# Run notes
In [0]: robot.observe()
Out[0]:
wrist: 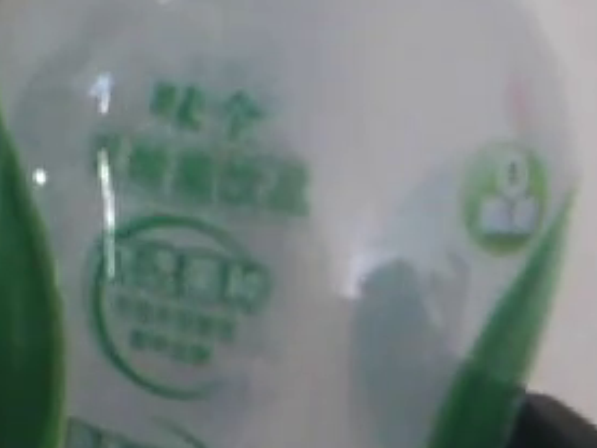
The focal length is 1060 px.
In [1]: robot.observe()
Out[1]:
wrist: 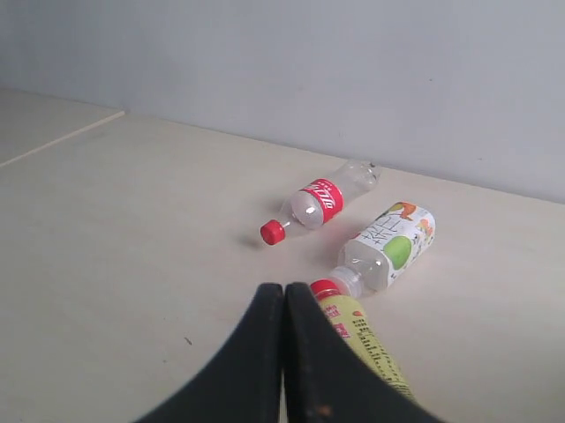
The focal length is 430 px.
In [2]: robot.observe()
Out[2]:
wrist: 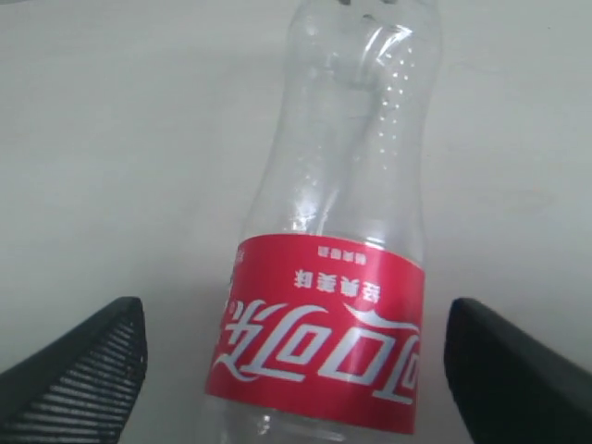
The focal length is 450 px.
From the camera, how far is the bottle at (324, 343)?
11.9 centimetres.
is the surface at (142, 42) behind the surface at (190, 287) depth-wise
Yes.
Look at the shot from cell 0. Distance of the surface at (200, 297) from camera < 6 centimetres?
No.
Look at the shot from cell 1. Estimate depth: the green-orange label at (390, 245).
51.0 centimetres.
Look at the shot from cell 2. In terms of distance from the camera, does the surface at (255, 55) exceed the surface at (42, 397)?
Yes.
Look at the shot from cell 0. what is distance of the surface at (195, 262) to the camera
9.7 centimetres.
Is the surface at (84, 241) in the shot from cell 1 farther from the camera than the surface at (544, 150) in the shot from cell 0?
Yes.
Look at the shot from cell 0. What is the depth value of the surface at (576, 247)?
15.5 centimetres.
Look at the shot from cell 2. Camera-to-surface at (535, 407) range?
8.1 centimetres.
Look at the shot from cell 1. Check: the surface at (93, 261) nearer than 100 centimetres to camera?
Yes.
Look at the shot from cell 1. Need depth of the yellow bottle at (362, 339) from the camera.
39.4 centimetres.
